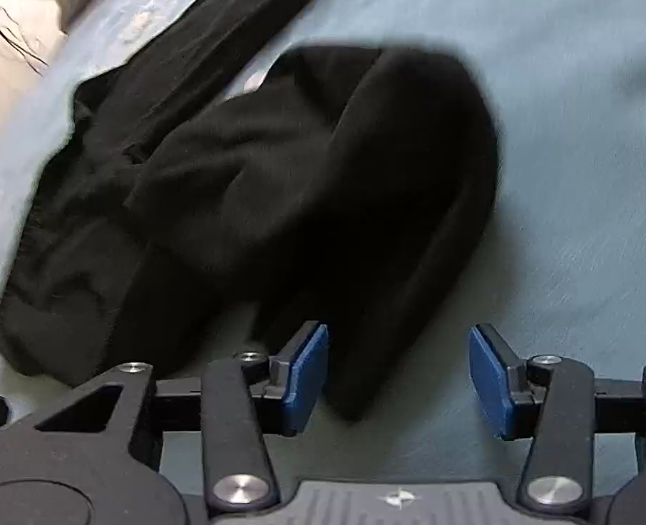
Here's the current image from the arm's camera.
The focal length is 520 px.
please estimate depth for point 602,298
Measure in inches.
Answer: about 5.7 inches
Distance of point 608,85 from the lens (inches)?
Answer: about 6.7 inches
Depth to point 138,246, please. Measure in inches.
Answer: about 13.2 inches
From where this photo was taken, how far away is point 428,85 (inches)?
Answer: about 5.8 inches
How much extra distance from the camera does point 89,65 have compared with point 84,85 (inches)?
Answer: about 7.0 inches
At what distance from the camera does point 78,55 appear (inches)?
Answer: about 32.7 inches
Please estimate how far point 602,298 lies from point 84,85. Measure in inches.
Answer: about 22.8 inches
